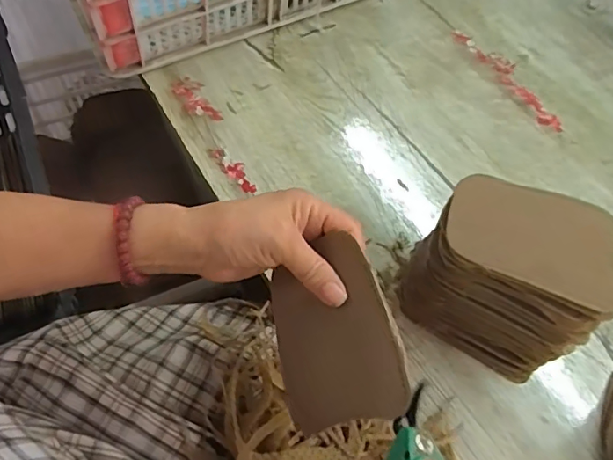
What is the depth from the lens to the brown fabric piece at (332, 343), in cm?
31.4
